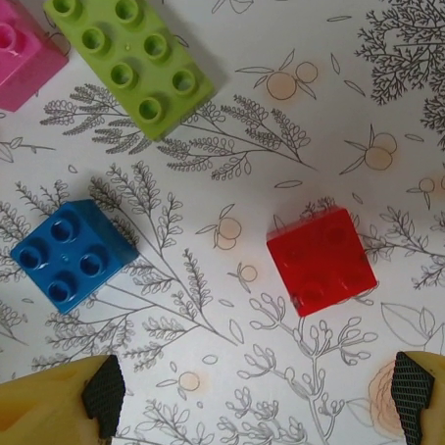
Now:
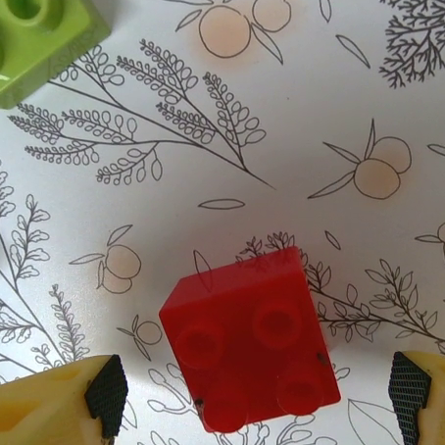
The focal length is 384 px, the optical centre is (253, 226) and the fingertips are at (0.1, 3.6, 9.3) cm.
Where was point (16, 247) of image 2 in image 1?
[161, 227]
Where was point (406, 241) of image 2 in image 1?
[401, 193]
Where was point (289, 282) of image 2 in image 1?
[338, 215]
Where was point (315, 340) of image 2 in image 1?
[357, 248]
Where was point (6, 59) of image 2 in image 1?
[166, 114]
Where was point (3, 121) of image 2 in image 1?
[153, 149]
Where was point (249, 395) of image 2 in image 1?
[324, 286]
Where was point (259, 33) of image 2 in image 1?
[301, 84]
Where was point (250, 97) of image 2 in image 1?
[299, 120]
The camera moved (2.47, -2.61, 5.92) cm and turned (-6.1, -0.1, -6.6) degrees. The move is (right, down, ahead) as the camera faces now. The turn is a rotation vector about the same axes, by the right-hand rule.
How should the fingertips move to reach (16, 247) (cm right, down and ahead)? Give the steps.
In image 1: (161, 227)
Lens distortion: small
Corrected for the turn = (161, 227) rotated by (6.1, 0.1, 6.6) degrees = (164, 175)
Parallax in x = 164 − 16 = 148 px
Pixels from centre = 164 − 253 = -89 px
Depth = (focal length × move right − pixels from centre × move ahead) ÷ parallax = (384 × 2.47 − (-89) × 5.92) ÷ 148 = (948.48 − (-526.88)) ÷ 148 = 1475.36 ÷ 148 = 10.0 cm
Right of the camera = (x − centre x) × depth ÷ focal length = (16 − 253) × 10.0 ÷ 384 = -6.2 cm
Down from the camera = (y − centre y) × depth ÷ focal length = (247 − 226) × 10.0 ÷ 384 = 0.5 cm
Offset = (right, down, depth) − fingertips = (-6.2, 0.5, 10.0) − (0.1, 3.6, 9.3) = (-6.3, -3.1, 0.7) cm
If I closed now, would that point be between the fingertips? no
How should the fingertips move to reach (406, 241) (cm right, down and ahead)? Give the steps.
In image 1: (401, 193)
Lens distortion: small
Corrected for the turn = (401, 193) rotated by (6.1, 0.1, 6.6) degrees = (409, 169)
Parallax in y = 169 − 241 = -72 px
Pixels from centre = 169 − 226 = -57 px
Depth = (focal length × move down − pixels from centre × move ahead) ÷ parallax = (384 × (-2.61) − (-57) × 5.92) ÷ (-72) = (-1002.24 − (-337.44)) ÷ (-72) = -664.8 ÷ (-72) = 9.2 cm
Right of the camera = (x − centre x) × depth ÷ focal length = (406 − 253) × 9.2 ÷ 384 = 3.7 cm
Down from the camera = (y − centre y) × depth ÷ focal length = (241 − 226) × 9.2 ÷ 384 = 0.4 cm
Offset = (right, down, depth) − fingertips = (3.7, 0.4, 9.2) − (0.1, 3.6, 9.3) = (3.6, -3.2, -0.1) cm
If I closed now, would that point be between the fingertips? no
